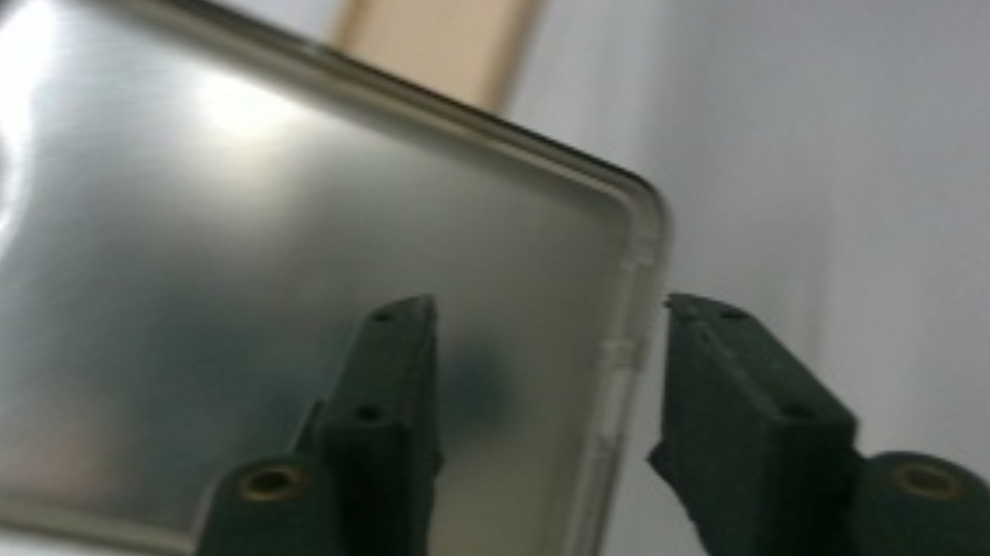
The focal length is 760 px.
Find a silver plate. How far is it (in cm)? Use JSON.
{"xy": [236, 190], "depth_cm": 11.9}
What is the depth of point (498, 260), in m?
0.14
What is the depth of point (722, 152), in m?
0.20
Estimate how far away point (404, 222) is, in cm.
13.0
